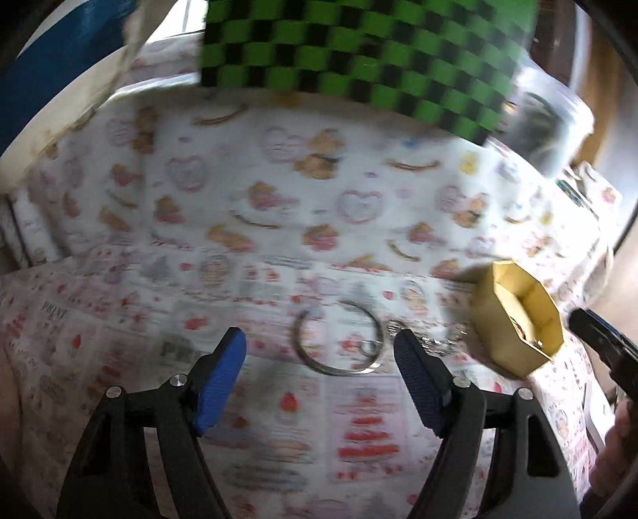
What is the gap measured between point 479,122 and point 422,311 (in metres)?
0.156

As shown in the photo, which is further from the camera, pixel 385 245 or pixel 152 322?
pixel 385 245

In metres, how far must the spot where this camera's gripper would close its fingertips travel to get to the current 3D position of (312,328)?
0.038

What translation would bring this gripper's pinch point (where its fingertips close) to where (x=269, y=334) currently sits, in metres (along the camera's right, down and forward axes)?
(-0.031, 0.010, 0.026)

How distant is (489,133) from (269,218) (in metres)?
0.167

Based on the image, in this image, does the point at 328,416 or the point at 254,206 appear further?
the point at 254,206

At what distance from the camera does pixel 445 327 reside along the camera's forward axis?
0.619 ft

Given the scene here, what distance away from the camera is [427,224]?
184 millimetres

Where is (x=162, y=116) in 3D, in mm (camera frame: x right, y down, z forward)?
(-103, -100, 116)

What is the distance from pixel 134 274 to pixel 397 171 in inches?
8.76

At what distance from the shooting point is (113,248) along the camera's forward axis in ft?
0.592

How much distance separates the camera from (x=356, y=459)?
11.0 centimetres

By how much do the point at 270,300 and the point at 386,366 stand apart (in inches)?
3.76

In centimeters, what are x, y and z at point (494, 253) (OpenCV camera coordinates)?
(18.2, -1.3, 20.4)

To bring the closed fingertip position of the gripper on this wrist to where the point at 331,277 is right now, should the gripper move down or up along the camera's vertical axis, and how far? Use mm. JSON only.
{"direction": "up", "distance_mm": 25}

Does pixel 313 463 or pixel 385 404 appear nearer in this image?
pixel 313 463

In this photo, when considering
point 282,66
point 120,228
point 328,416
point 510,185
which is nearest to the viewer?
point 282,66

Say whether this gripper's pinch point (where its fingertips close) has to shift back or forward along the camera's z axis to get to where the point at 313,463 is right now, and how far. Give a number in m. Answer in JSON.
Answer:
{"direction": "back", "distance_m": 0.026}

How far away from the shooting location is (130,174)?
0.144 m

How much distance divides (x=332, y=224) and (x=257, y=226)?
0.059 m

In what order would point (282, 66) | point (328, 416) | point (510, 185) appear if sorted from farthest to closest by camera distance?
1. point (510, 185)
2. point (328, 416)
3. point (282, 66)

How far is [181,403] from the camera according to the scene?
0.060 meters

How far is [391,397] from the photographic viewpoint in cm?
14.1

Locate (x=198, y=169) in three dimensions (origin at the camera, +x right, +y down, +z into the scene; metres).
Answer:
(-0.083, -0.068, 0.148)

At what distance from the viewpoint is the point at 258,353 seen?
145 mm

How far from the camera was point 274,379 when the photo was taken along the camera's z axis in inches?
5.35

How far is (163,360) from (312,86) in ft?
0.584
